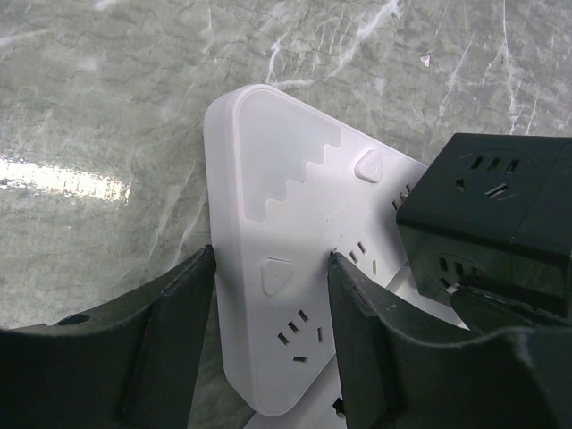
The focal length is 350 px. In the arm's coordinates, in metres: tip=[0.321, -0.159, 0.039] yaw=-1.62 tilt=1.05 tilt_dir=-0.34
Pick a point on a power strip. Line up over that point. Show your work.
Power strip: pixel (302, 187)
Where the gripper would land: (270, 258)
Offset right in the picture ≈ 0.007 m
Offset up in the picture ≈ 0.028 m
Picture right, in the arm's axes = (cos(yaw), sin(yaw)) = (cos(-1.62), sin(-1.62)) = (-0.049, -0.999)
Picture up, in the arm's axes = (-sin(yaw), cos(yaw)) = (0.999, -0.049)
Move = offset right * picture right + offset up * picture up = 0.007 * (-0.049, -0.999) + 0.028 * (0.999, -0.049) = (0.028, -0.008) m
New position = tip + move = (0.321, -0.159) + (0.028, -0.008) = (0.349, -0.167) m
Length of the move = sqrt(0.028^2 + (-0.008)^2) = 0.029 m
Lined up before the move (within 0.02 m)? 0.029 >= 0.02, so no
